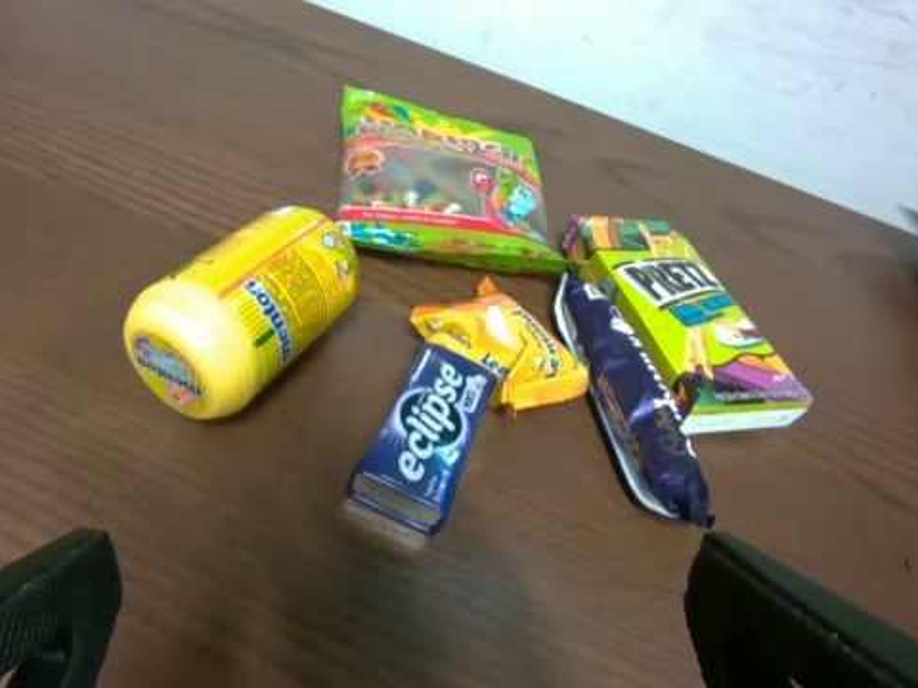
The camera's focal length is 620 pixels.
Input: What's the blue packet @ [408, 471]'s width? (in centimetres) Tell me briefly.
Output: Edge to edge, the blue packet @ [408, 471] spans 3.4 centimetres.
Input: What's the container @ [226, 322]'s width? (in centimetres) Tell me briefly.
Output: Edge to edge, the container @ [226, 322] spans 5.3 centimetres.
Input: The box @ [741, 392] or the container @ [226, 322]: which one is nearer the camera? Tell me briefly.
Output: Of the box @ [741, 392] and the container @ [226, 322], the shallower in depth is the container.
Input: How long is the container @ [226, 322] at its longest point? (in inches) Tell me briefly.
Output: The estimated length of the container @ [226, 322] is 3.9 inches.
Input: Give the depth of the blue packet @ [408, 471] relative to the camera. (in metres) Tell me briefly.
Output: Seen from the camera, the blue packet @ [408, 471] lies at a depth of 0.236 metres.
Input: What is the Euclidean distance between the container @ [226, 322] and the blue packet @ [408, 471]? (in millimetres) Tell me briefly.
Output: The distance separating the container @ [226, 322] and the blue packet @ [408, 471] is roughly 87 millimetres.
